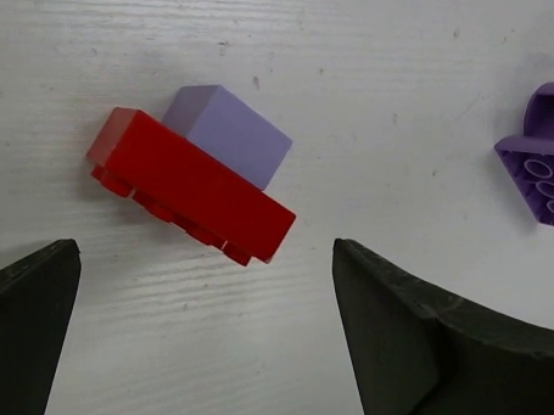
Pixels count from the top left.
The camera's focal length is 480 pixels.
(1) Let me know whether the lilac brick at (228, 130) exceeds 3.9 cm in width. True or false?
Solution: false
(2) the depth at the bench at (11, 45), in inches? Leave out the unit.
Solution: 5.6
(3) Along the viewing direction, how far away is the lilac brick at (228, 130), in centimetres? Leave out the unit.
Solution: 14.4
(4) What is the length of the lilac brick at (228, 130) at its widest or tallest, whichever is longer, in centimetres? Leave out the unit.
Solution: 4.3
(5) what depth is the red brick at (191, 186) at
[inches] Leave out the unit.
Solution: 5.4
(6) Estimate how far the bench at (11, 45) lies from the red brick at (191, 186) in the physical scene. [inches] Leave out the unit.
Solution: 2.7
